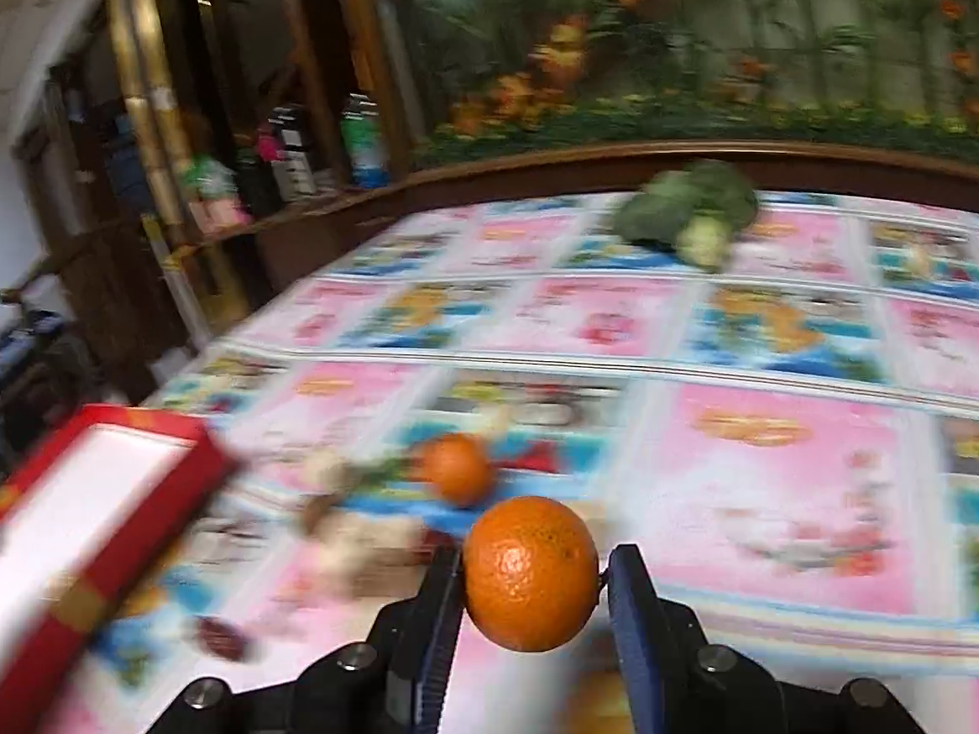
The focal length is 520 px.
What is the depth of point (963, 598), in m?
0.14
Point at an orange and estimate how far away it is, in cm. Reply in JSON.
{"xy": [531, 558], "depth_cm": 10.4}
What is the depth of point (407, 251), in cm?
59.1
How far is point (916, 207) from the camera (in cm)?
39.4
